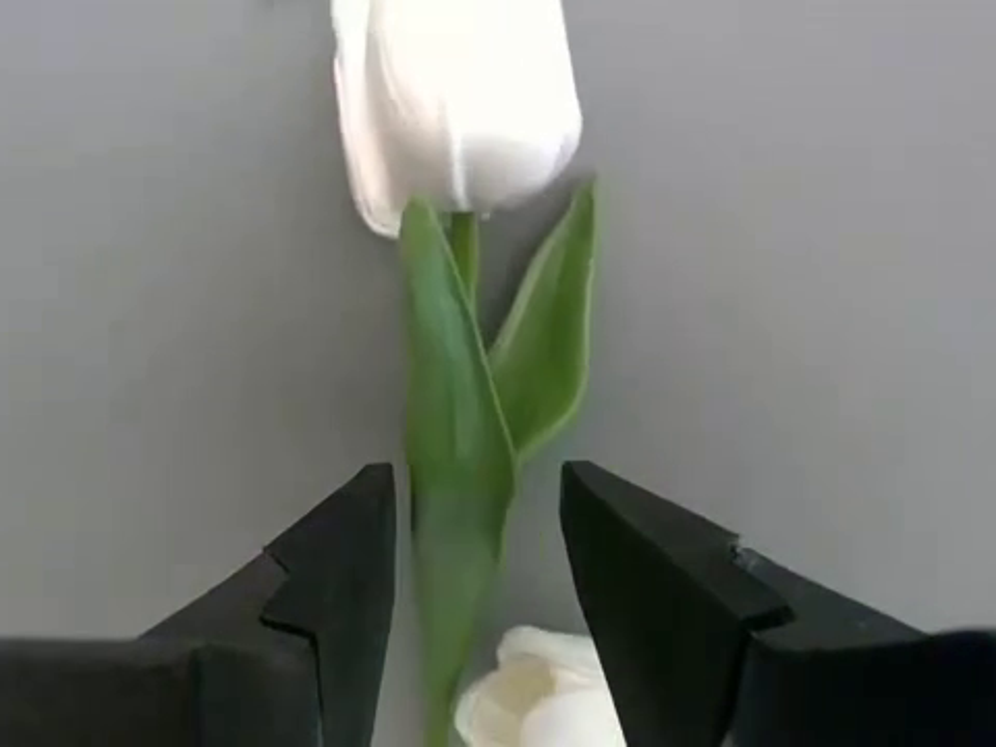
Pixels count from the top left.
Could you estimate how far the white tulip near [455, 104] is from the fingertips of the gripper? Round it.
roughly 6 centimetres
